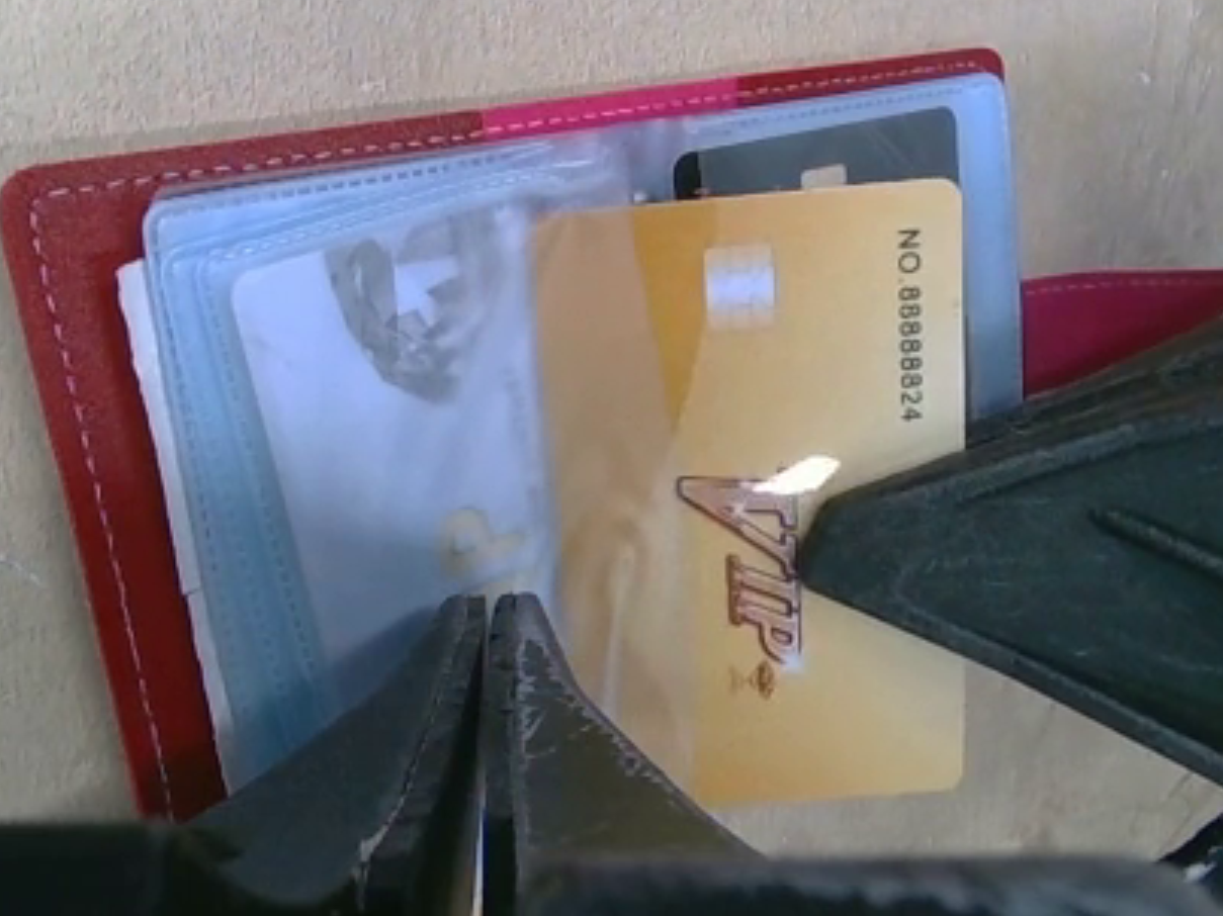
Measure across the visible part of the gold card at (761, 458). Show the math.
Real size ≈ 8.3 cm
Endpoints: (744, 199), (784, 799)
Size in the image = sqrt((784 - 744)^2 + (799 - 199)^2) = 601 px
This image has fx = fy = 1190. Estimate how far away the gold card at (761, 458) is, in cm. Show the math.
Depth = focal length * real size / size in the image = 1190 * 8.3 / 601 = 16.4 cm
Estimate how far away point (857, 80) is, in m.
0.183
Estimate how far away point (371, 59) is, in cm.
14.4
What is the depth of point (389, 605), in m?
0.147
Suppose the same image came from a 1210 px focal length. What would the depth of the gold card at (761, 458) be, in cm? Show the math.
Depth = focal length * real size / size in the image = 1210 * 8.3 / 601 = 16.7 cm
